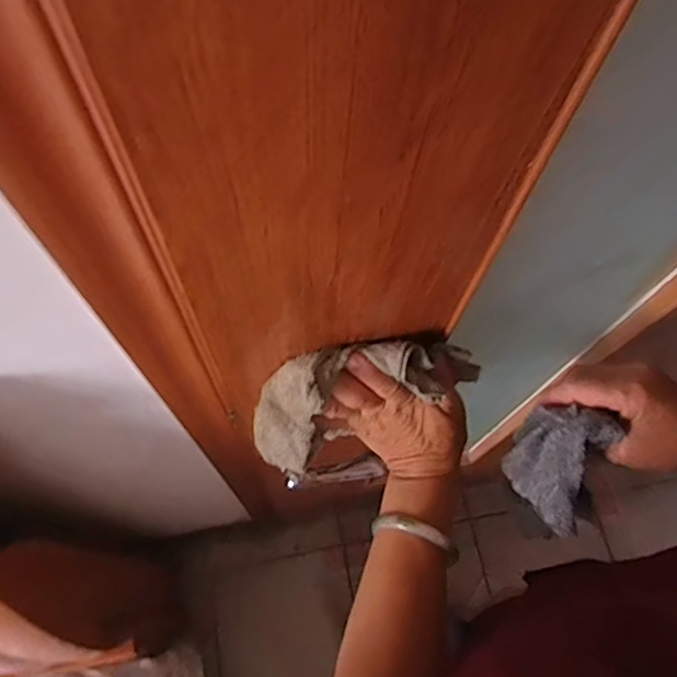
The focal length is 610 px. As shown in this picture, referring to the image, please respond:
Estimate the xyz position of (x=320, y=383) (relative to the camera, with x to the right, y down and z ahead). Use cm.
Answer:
(-1.2, 2.9, 39.8)

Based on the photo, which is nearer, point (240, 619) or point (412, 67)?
point (412, 67)

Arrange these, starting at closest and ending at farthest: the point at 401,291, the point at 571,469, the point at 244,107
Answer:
the point at 244,107, the point at 401,291, the point at 571,469

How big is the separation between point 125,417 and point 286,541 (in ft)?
3.097

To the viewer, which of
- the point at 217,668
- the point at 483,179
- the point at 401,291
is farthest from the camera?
the point at 217,668

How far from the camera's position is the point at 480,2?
0.582 ft

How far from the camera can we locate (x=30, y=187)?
23.6 centimetres

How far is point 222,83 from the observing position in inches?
7.20

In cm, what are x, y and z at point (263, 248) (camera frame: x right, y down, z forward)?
(-3.4, -4.0, 27.5)

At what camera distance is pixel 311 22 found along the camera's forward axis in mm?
170

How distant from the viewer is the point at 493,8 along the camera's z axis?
0.180 m

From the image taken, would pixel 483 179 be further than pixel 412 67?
Yes

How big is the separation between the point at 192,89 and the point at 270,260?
0.111 metres

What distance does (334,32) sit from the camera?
0.175m

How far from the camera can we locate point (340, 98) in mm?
200

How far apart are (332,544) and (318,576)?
78mm

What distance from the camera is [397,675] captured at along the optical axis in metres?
0.409

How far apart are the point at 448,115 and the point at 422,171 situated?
32 mm

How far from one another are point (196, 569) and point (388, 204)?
4.241ft

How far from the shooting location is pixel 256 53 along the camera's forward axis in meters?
0.175

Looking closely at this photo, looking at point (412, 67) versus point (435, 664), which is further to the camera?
point (435, 664)

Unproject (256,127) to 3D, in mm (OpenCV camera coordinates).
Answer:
(-27, -69, 202)

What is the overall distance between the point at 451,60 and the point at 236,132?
0.240ft
